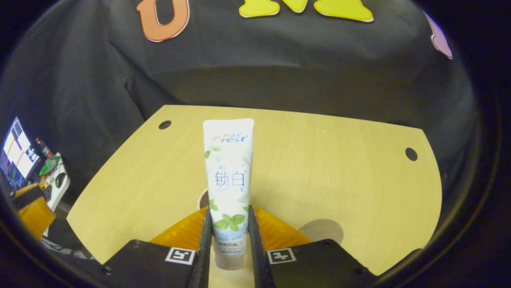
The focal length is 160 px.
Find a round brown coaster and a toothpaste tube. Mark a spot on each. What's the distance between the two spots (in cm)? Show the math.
Round brown coaster: pixel (322, 230), depth ≈ 21.4 cm
Toothpaste tube: pixel (228, 178), depth ≈ 11.3 cm
Offset across the image ≈ 22.7 cm
Depth offset = 21.4 - 11.3 = 10.1 cm
Distance = √(offset across the image² + depth offset²) = √(22.7² + 10.1²) = 24.8 cm
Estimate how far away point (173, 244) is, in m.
0.075
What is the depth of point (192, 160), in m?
0.418
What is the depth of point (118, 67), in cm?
63.5
